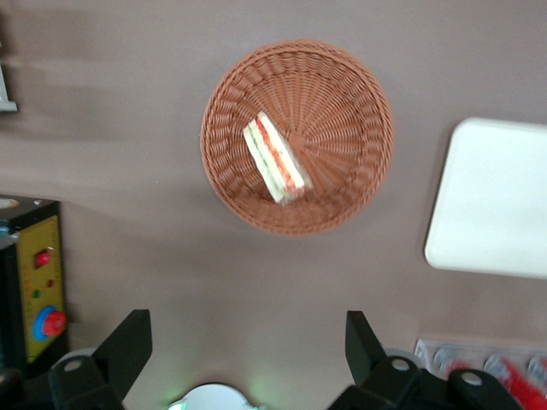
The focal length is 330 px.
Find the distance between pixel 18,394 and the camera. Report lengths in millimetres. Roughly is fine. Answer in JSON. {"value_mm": 98}
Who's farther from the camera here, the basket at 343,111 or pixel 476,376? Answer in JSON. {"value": "basket at 343,111"}
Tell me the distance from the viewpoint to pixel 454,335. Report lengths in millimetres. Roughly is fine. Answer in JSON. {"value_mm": 663}
